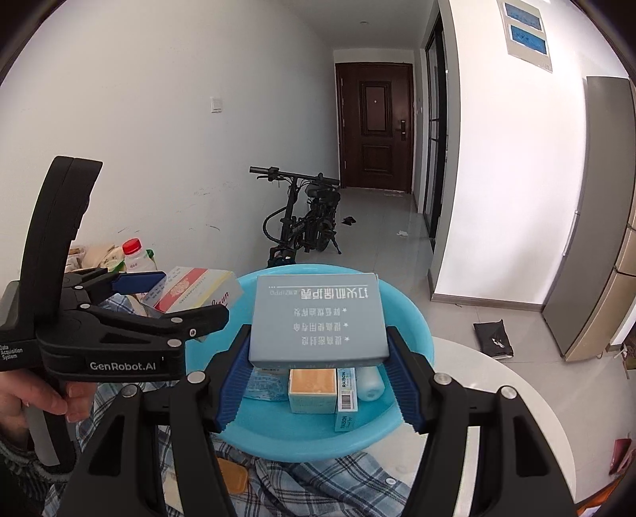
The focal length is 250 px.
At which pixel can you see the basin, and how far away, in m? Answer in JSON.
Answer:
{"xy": [413, 318], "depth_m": 0.289}

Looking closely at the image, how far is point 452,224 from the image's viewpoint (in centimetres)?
124.7

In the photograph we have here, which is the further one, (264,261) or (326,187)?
(264,261)

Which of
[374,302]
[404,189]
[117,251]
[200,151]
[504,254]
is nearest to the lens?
[374,302]

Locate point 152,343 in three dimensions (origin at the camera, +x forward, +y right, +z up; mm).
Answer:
(89, -75, -35)

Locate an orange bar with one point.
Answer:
(233, 475)

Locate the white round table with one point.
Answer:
[540, 414]

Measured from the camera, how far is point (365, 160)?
368.2 cm

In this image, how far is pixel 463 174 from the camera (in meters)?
1.076

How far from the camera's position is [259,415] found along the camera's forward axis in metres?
0.284

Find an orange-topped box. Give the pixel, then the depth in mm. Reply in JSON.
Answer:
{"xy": [312, 382], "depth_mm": 274}

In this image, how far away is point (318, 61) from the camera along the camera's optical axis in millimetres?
2258

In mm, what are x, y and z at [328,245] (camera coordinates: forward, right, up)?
(2288, 114, 195)

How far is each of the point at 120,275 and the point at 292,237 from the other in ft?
4.356

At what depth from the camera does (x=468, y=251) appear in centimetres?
129.2

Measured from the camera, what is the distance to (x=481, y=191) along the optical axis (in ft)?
3.553

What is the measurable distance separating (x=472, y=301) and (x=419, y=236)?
1110mm

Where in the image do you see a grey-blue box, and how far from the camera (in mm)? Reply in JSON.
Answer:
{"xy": [318, 318], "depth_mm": 108}

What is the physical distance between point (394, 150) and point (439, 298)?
2.848 metres

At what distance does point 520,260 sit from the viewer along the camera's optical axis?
117.5cm

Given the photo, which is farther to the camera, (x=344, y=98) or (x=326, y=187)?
(x=344, y=98)

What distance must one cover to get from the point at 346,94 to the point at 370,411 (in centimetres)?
411.3
